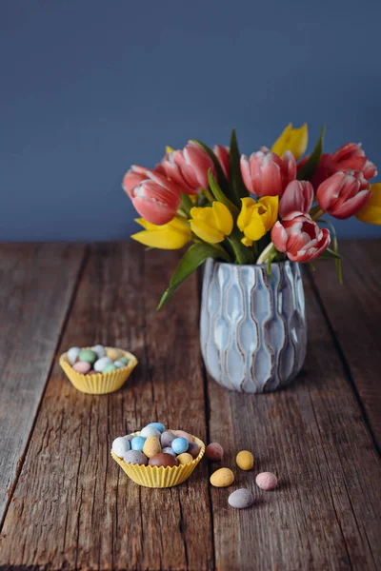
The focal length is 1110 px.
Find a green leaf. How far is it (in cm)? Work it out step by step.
Location: (236, 171)
Opposite edges: (232, 129), (239, 207)
Span in the image = √((239 - 232)² + (207 - 129)²) = 78 px
Real span ≈ 7.8 cm
Depth = focal length × real span / span in the image = 1110 × 7.8 / 78 = 111.0 cm
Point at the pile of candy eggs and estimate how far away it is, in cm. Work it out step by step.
Location: (156, 446)
Opposite edges: (112, 446), (199, 447)
Span in the image = √((199 - 112)² + (447 - 446)²) = 87 px
Real span ≈ 7.7 cm
Depth = focal length × real span / span in the image = 1110 × 7.7 / 87 = 98.2 cm
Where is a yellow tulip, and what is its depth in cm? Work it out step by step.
Location: (164, 234)
Opposite edges: (132, 234), (190, 235)
Span in the image = √((190 - 132)² + (235 - 234)²) = 58 px
Real span ≈ 5.7 cm
Depth = focal length × real span / span in the image = 1110 × 5.7 / 58 = 109.1 cm
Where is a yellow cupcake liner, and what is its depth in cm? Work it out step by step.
Location: (160, 472)
Opposite edges: (127, 474), (195, 466)
Span in the image = √((195 - 127)² + (474 - 466)²) = 68 px
Real span ≈ 6.0 cm
Depth = focal length × real span / span in the image = 1110 × 6.0 / 68 = 97.9 cm
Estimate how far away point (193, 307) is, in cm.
137.4
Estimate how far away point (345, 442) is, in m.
1.03
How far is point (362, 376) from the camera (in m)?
1.16
